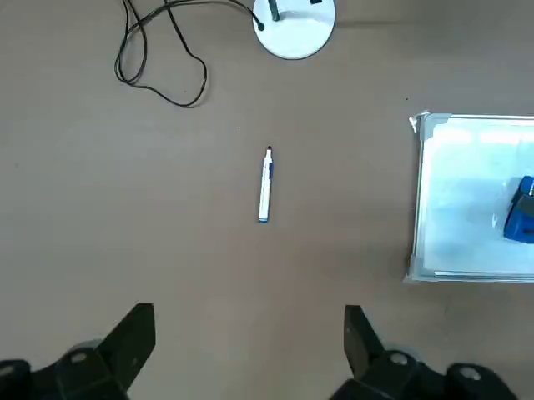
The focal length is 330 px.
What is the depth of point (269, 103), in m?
0.570
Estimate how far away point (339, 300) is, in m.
0.601
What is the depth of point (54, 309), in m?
0.620
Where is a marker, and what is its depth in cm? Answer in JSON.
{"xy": [268, 162], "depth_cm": 57.5}
